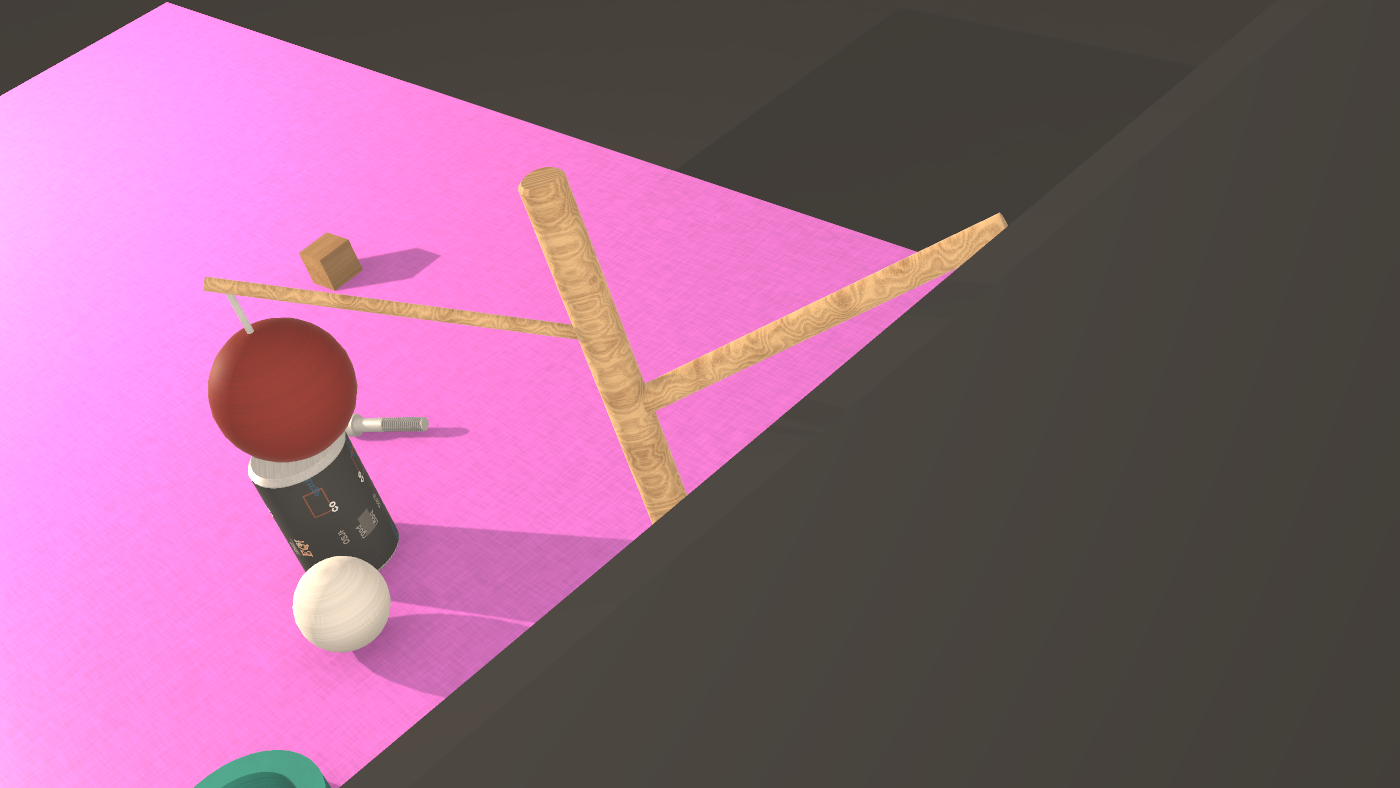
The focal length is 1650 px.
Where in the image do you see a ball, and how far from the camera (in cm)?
(341, 604), 112.0 cm

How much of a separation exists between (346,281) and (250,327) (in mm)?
848

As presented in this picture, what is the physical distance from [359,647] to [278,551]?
168mm

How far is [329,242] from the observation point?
5.146 ft

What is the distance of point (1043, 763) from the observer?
0.772 meters

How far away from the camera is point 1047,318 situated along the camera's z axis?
0.663 metres

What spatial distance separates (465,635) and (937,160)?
191.7cm

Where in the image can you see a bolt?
[385,424]

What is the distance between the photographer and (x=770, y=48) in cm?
339.0

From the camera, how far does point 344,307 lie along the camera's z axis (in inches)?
28.76

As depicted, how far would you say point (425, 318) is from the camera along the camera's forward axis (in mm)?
734

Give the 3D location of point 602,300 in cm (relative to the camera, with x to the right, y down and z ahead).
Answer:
(-4.3, -4.1, 72.4)

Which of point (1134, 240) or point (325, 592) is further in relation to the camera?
point (325, 592)

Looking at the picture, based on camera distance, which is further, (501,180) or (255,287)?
(501,180)

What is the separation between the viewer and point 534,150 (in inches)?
66.08

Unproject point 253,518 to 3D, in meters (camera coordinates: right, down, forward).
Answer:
(-0.356, 0.099, 1.318)

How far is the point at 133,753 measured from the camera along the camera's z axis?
114.3cm

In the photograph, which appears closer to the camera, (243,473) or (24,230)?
(243,473)

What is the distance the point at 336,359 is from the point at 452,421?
0.601 m
